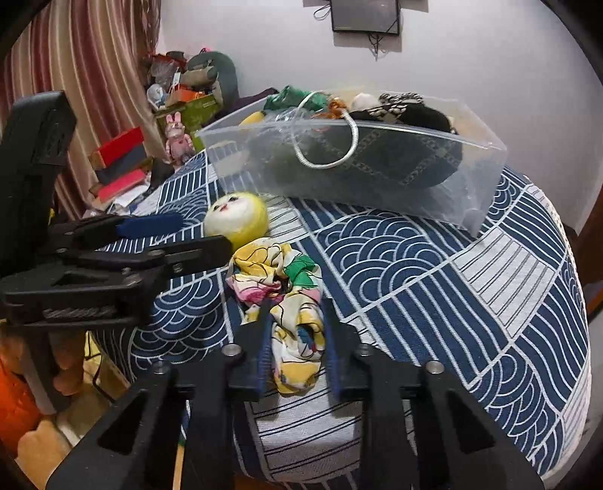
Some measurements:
Find the distance between the spot at (350, 195) and the camera. Answer in m. Digits only.
0.169
the depth at the spot at (349, 169) in m? Digits only.
0.152
What's the depth of the spot at (352, 440) in this frame in m? Digits only.
0.074
What's the distance to the floral scrunchie at (281, 287) from the camera position in m? Digits only.
0.123
I'd like the distance from the camera to the spot at (351, 267). Answer in m. Digits only.
0.141
Next: the spot at (339, 206) or the spot at (250, 91), which is closer to the camera?
spot at (339, 206)
